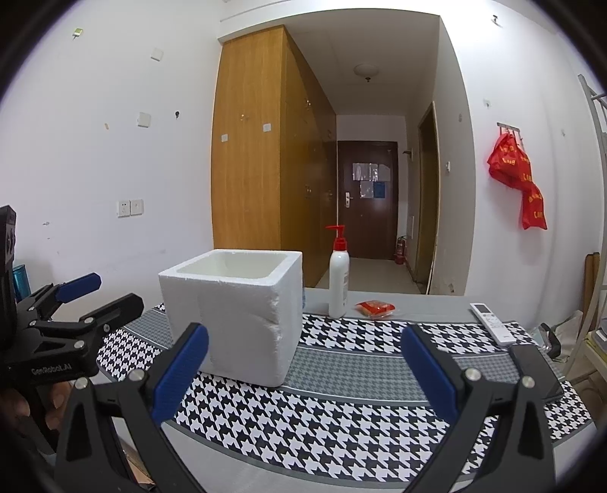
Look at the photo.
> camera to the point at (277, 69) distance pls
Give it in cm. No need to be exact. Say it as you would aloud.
one hundred twenty-nine centimetres
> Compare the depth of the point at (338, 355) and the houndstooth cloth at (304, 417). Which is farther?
the point at (338, 355)
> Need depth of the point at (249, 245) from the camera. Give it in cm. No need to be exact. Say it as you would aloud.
one hundred sixty-nine centimetres
